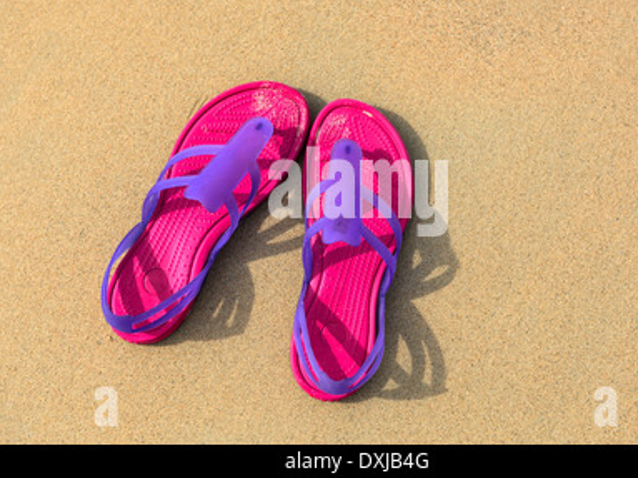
Bigger in real life: the pink flip flop at column 347, row 247 or the purple strap at column 343, row 234?
1: the pink flip flop 2: the purple strap
1

Bigger in real life: the purple toe strap at column 210, row 199 or the pink sole at column 342, row 260?
1: the pink sole 2: the purple toe strap
1

Test: the pair of flip flops width greater than 60 cm?
1: No 2: Yes
1

How wide should I open the fingers to get around the pink flip flop at column 347, row 247?
1: 5 cm 2: 8 cm
2

